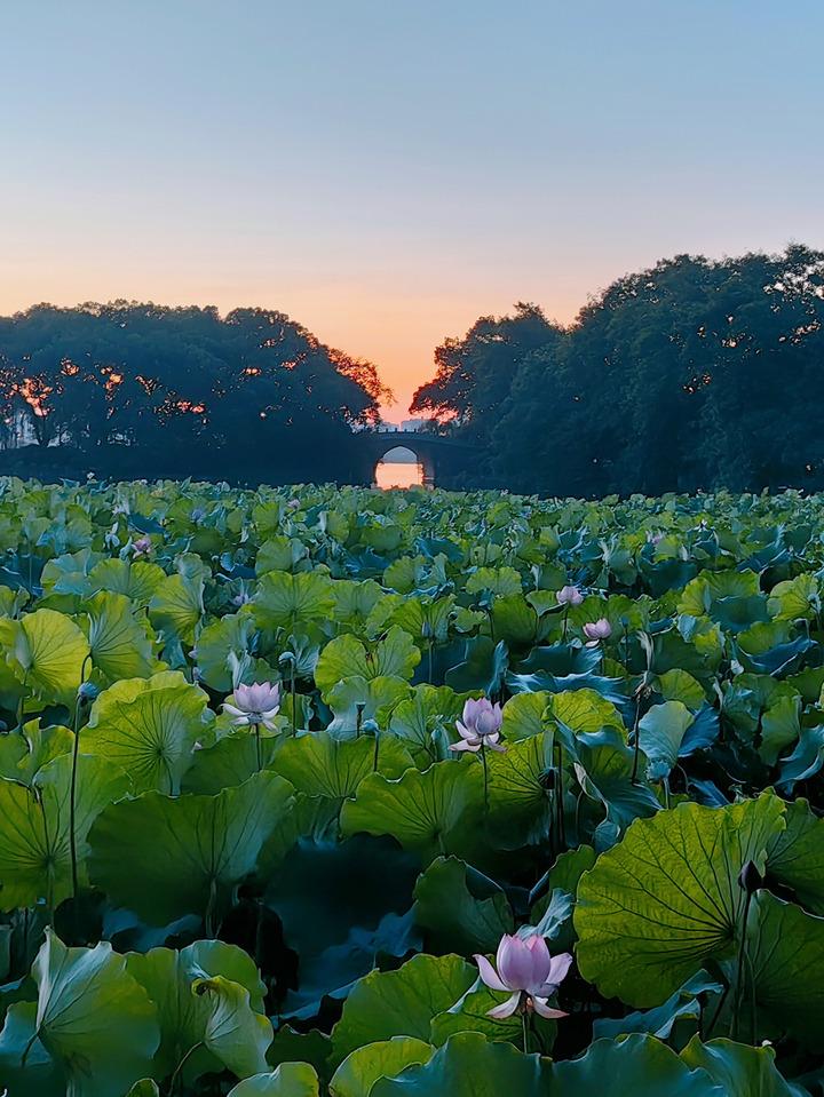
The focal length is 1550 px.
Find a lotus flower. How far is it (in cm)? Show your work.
Position in the image: (524, 976)
Endpoints: (475, 961), (560, 983)
Apparent size = √((560 − 475)² + (983 − 961)²) = 88 px
True size ≈ 15.5 cm
Distance = focal length × true size ÷ apparent size = 1550 × 15.5 ÷ 88 = 273.0 cm
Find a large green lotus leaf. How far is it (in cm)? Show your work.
Position in the image: (668, 897)
Endpoints: (593, 982), (765, 794)
Apparent size = √((765 − 593)² + (982 − 794)²) = 255 px
True size ≈ 50.0 cm
Distance = focal length × true size ÷ apparent size = 1550 × 50.0 ÷ 255 = 303.9 cm
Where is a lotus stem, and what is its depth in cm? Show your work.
Position in the image: (741, 969)
Endpoints: (734, 1039), (747, 888)
Apparent size = √((747 − 734)² + (1039 − 888)²) = 152 px
True size ≈ 29.5 cm
Distance = focal length × true size ÷ apparent size = 1550 × 29.5 ÷ 152 = 300.8 cm
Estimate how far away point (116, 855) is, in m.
3.50
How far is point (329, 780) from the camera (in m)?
4.14
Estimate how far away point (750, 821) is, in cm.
304.6
